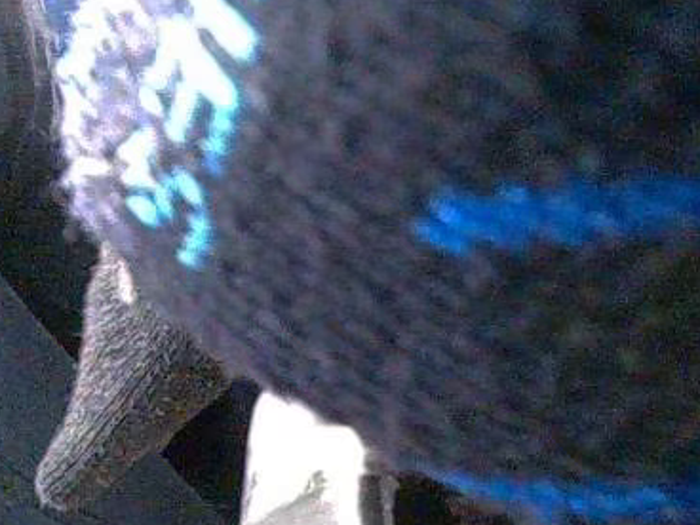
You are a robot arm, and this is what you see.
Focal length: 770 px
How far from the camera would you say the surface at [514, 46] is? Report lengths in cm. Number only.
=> 4.9
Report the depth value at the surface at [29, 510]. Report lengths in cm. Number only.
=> 18.7
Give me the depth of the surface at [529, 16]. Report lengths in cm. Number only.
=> 4.7
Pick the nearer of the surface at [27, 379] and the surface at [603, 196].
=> surface at [603, 196]
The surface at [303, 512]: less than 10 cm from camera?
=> yes
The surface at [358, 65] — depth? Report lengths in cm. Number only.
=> 5.2
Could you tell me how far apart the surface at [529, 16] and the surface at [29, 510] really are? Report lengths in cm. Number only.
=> 18.3
